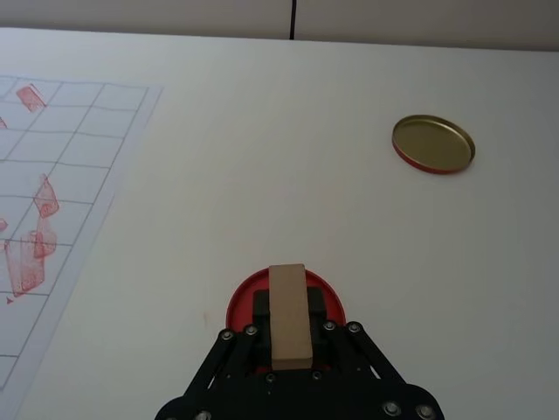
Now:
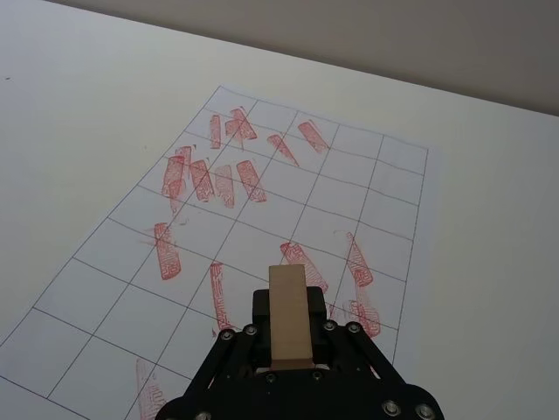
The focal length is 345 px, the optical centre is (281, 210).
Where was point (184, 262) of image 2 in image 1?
out of view
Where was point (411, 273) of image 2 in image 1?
[100, 195]
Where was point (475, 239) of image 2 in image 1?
[172, 154]
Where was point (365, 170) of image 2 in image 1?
[77, 117]
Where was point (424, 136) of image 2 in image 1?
[146, 79]
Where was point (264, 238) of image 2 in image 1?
out of view
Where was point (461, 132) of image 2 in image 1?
[184, 69]
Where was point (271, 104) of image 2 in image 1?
out of view
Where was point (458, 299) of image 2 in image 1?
[143, 208]
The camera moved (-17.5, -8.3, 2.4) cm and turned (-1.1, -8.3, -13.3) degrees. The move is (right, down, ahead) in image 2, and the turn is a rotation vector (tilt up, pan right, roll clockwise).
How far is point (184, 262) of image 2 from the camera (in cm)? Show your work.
Match in image 1: out of view, so can't triangulate
Depth ~ 23.2 cm
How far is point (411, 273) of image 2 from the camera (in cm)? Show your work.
Match in image 1: (100, 195)
Lens distortion: small
Corrected for the turn = (100, 195) rotated by (1.1, 8.3, 13.3) degrees = (167, 156)
Disparity in x = 167 - 411 = -244 px
Pixels from centre = 167 - 281 = -114 px
Depth = (focal length * move right - pixels from centre * move ahead) / disparity = (345 * (-17.5) - (-114) * 2.4) / (-244) = (-6037.5 - (-273.6)) / (-244) = -5763.9 / (-244) = 23.6 cm
